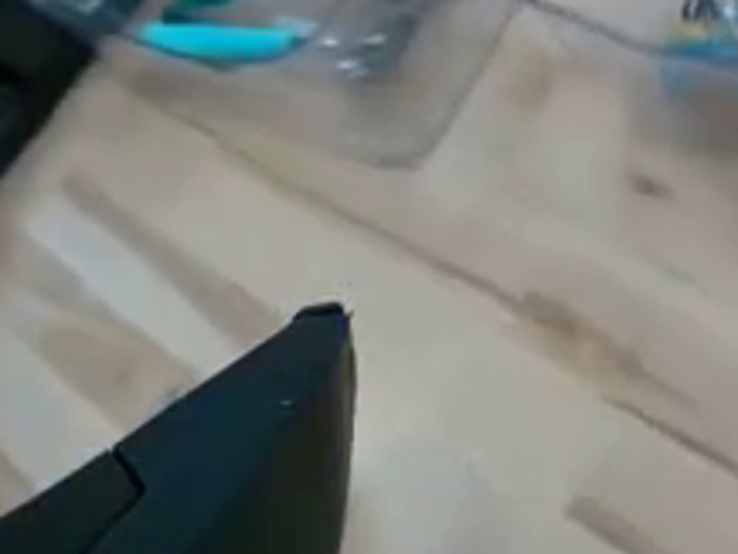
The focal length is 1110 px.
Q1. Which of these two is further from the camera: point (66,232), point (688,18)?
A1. Of the two, point (66,232) and point (688,18), the farther is point (66,232).

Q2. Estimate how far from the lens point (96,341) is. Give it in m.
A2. Seen from the camera, point (96,341) lies at a depth of 0.570 metres.

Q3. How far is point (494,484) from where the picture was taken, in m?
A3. Measured from the camera, point (494,484) is 0.426 metres away.

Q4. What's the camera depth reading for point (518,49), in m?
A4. Measured from the camera, point (518,49) is 0.508 metres away.

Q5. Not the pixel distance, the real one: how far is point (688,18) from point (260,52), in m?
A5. From point (688,18) to point (260,52) it is 0.248 metres.

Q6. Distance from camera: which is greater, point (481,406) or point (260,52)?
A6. In terms of distance to the camera, between point (481,406) and point (260,52) the larger belongs to point (260,52).

